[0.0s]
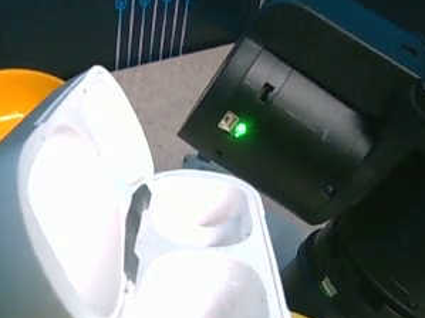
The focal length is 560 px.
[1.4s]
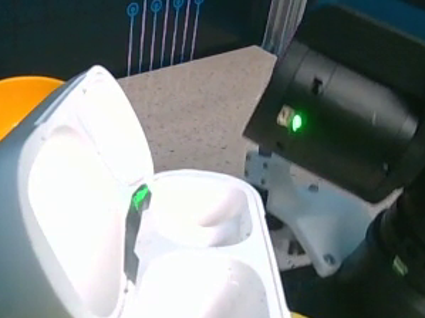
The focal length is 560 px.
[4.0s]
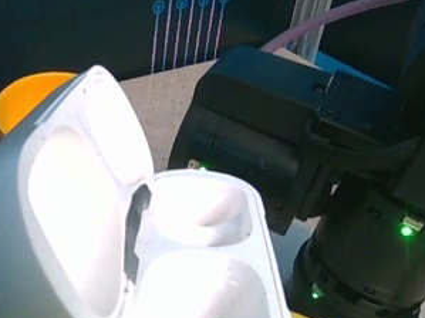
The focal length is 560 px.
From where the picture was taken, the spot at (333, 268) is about 24.2 cm away.
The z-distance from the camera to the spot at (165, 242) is 7.5 cm.
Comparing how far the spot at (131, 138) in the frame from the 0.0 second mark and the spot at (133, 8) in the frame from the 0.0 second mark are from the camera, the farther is the spot at (133, 8) in the frame from the 0.0 second mark.
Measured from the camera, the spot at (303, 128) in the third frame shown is 21.7 cm away.
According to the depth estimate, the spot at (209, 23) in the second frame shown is 77.7 cm from the camera.
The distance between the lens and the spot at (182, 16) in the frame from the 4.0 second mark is 70.6 cm.
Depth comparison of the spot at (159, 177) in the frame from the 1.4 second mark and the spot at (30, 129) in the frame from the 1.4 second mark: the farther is the spot at (159, 177) in the frame from the 1.4 second mark.
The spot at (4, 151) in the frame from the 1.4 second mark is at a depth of 5.9 cm.
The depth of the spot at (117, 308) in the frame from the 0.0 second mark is 6.2 cm.
